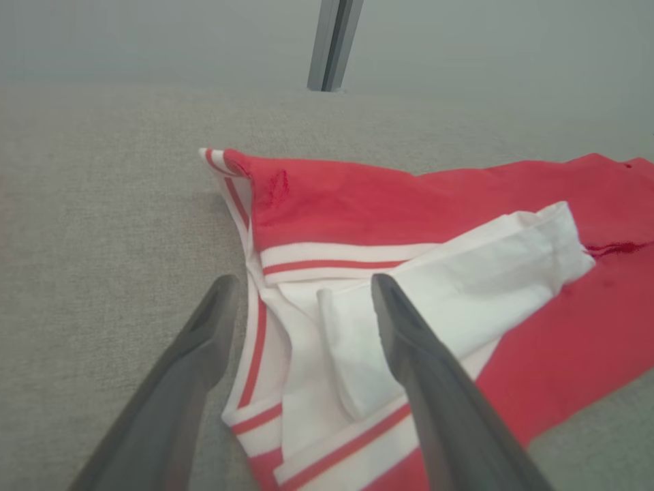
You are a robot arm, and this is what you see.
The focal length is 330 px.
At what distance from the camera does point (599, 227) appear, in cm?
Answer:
~21.1 cm
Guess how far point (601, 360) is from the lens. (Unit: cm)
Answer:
~15.4 cm
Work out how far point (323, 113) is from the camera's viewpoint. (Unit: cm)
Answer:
~29.0 cm
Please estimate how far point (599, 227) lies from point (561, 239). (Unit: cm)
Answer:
~10.3 cm
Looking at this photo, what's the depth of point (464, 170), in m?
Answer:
~0.224 m
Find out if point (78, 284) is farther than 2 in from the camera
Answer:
Yes
